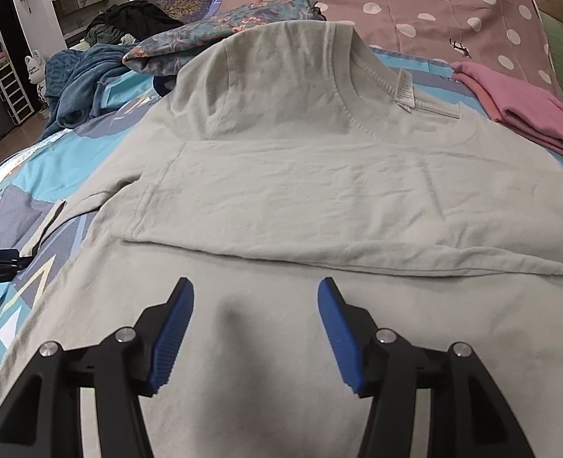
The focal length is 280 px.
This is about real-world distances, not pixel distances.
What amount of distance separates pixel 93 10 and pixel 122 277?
410.6 centimetres

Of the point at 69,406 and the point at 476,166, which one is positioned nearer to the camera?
the point at 69,406

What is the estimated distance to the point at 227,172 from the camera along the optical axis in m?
0.204

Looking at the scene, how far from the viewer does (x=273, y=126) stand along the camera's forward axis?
0.233 meters

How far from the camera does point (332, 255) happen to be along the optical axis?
152 mm

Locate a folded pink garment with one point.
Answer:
(522, 112)

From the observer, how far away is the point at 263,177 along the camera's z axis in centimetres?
19.8

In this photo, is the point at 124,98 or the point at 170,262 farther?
the point at 124,98

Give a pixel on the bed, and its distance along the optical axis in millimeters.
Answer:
(30,161), 501 millimeters

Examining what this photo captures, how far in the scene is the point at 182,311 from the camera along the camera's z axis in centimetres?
10.1

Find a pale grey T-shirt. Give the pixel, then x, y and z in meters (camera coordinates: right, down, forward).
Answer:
(298, 196), at (0.012, -0.022, 0.183)

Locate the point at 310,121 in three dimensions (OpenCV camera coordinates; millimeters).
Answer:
(27, -95, 231)

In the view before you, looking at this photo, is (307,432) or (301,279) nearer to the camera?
(307,432)

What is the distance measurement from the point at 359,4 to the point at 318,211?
99.1cm

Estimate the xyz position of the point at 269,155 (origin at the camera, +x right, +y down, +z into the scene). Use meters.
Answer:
(-0.009, -0.058, 0.213)

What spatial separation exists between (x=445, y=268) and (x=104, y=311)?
21.0 cm

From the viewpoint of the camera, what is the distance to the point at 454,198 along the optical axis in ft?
0.566

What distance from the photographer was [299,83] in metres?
0.219

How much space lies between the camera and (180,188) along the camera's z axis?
0.649 feet

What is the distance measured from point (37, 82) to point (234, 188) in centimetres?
345.0
